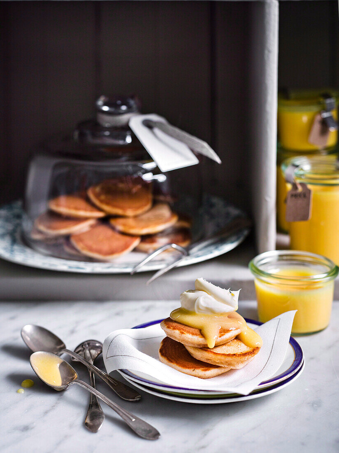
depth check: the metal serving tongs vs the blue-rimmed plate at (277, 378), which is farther the metal serving tongs
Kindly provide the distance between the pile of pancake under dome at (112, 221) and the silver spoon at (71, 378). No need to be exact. 28 cm
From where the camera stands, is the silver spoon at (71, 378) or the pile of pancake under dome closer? the silver spoon
